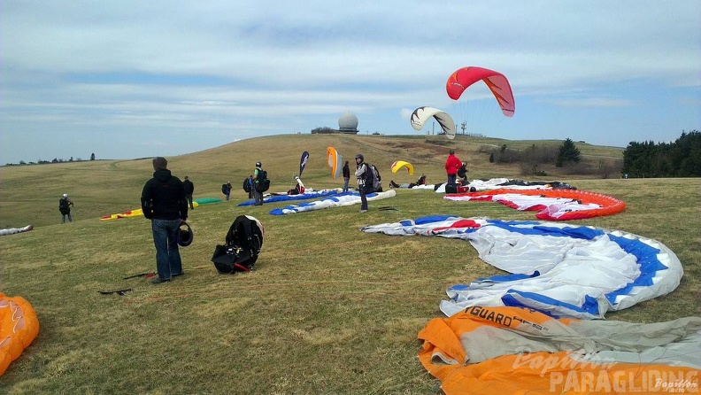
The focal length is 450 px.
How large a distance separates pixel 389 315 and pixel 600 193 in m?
11.9

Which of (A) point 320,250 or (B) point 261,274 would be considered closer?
(B) point 261,274

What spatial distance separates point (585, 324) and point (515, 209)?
8225 millimetres

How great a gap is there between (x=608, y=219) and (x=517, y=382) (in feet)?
26.5

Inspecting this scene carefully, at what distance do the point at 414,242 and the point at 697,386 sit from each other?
592 centimetres

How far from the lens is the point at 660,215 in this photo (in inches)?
396

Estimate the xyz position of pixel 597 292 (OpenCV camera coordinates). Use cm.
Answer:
(287, 111, 519)

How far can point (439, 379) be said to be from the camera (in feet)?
12.3

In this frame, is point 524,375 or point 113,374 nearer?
point 524,375

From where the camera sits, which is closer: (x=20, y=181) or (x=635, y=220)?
(x=635, y=220)

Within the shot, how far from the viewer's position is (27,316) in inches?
202

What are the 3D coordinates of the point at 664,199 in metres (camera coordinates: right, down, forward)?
(8.67, 0.06, 12.32)

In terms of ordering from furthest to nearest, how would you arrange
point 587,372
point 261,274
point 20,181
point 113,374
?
1. point 20,181
2. point 261,274
3. point 113,374
4. point 587,372

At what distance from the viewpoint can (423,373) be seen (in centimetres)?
390

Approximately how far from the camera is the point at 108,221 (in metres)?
16.7

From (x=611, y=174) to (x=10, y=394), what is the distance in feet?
142

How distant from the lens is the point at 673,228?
8.66 meters

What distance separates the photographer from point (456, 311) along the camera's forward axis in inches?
200

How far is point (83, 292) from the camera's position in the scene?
22.8ft

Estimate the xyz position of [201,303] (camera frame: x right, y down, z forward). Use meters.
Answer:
(-2.03, 1.44, 6.07)

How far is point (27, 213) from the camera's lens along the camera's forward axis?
28.7 m

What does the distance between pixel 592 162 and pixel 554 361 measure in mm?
49167

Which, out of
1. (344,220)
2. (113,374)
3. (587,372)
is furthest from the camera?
(344,220)
